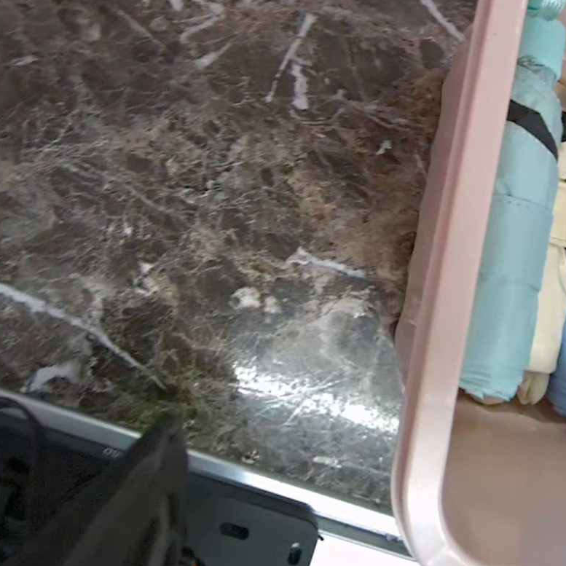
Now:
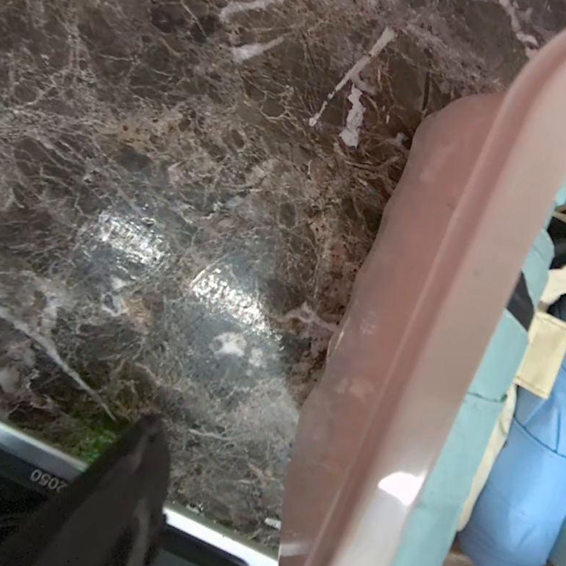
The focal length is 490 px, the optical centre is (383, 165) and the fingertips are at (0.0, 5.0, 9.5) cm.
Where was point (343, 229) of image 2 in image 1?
[315, 177]
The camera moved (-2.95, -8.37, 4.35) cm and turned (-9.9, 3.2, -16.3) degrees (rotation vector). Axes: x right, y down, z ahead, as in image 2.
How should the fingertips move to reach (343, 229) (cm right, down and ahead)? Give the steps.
Match in image 1: (315, 177)
Lens distortion: small
Corrected for the turn = (315, 177) rotated by (9.9, -3.2, 16.3) degrees = (298, 69)
Disparity in y = 69 - 229 = -160 px
Pixels from centre = 69 - 165 = -96 px
Depth = (focal length * move down - pixels from centre * move ahead) / disparity = (490 * (-8.37) - (-96) * 4.35) / (-160) = (-4101.3 - (-417.6)) / (-160) = -3683.7 / (-160) = 23.0 cm
Right of the camera ≈ -1.9 cm
Down from the camera ≈ 2.8 cm
Offset = (right, down, depth) - fingertips = (-1.9, 2.8, 23.0) - (0.0, 5.0, 9.5) = (-1.9, -2.2, 13.5) cm
Would the fingertips close on that exact spot? no
